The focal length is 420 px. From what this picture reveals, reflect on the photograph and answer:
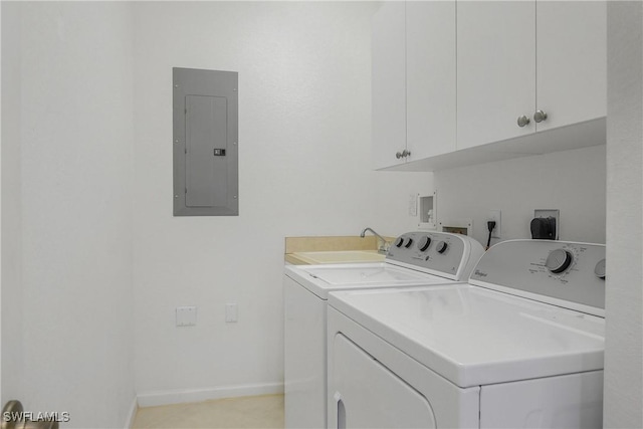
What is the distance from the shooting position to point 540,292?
1.11 m

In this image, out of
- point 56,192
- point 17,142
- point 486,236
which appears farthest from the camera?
point 486,236

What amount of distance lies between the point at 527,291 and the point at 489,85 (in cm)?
62

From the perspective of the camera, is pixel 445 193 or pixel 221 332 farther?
pixel 221 332

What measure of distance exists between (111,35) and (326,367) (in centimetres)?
167

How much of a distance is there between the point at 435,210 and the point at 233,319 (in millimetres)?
1422

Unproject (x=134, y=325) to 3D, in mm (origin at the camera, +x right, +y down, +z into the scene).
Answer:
(-1121, 661, 2486)

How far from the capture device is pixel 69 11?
1213 mm

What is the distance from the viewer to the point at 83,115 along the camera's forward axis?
4.48ft

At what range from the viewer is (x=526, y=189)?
154 cm

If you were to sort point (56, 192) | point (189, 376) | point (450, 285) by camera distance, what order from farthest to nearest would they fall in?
point (189, 376), point (450, 285), point (56, 192)

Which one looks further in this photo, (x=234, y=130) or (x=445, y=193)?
(x=234, y=130)

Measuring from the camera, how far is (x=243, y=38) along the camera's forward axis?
2.66 metres

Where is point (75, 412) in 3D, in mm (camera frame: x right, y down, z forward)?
(-705, 568, 1192)

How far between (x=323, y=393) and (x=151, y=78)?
6.88 feet

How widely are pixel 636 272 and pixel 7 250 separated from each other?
818 mm

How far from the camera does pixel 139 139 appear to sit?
248cm

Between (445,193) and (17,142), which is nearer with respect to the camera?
(17,142)

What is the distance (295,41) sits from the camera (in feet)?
9.04

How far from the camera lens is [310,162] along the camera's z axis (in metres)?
2.79

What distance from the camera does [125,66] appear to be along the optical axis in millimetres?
2207

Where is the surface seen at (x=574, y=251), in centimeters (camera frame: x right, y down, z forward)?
(67, 10, 110)

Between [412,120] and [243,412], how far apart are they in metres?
1.89
